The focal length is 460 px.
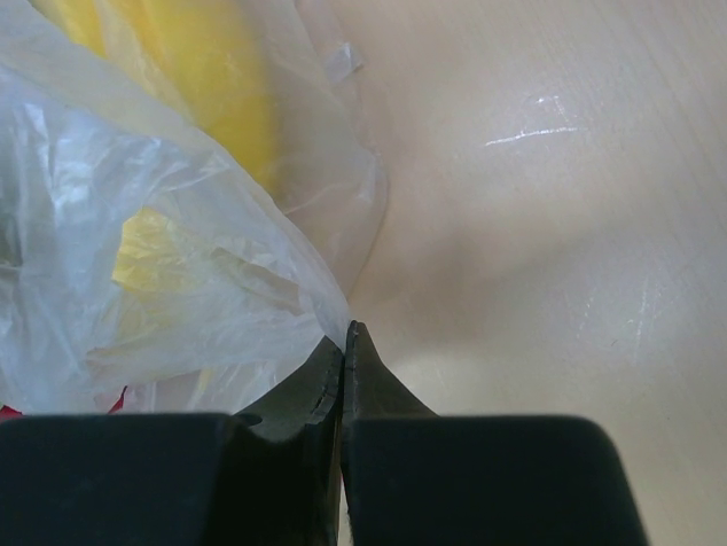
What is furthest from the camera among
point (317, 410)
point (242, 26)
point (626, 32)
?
point (242, 26)

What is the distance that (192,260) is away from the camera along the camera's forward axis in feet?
0.659

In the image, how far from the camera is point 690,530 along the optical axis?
0.566 feet

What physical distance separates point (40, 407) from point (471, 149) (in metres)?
0.255

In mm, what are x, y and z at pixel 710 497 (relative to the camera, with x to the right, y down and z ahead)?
(131, 85, 169)

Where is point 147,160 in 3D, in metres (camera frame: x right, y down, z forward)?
(-0.094, -0.049, 0.196)

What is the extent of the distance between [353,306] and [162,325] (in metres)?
0.090

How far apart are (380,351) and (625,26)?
0.152 metres

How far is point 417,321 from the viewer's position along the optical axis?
0.627 feet

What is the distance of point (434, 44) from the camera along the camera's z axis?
0.173 metres

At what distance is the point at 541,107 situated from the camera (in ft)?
0.546

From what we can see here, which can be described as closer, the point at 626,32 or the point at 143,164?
the point at 626,32

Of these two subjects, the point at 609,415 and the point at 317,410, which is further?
the point at 609,415

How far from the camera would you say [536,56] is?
164 millimetres

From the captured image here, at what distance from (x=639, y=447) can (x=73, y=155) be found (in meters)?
0.274

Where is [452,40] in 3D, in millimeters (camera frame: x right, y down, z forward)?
(34, -88, 171)

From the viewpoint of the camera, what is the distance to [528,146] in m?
0.169

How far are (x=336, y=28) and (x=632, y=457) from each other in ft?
0.678

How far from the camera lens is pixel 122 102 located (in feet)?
0.653

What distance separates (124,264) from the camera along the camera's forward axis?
0.210 meters

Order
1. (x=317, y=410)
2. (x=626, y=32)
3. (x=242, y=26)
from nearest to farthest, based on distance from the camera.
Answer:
(x=317, y=410)
(x=626, y=32)
(x=242, y=26)

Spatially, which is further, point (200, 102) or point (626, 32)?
point (200, 102)

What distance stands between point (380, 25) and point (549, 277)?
118mm
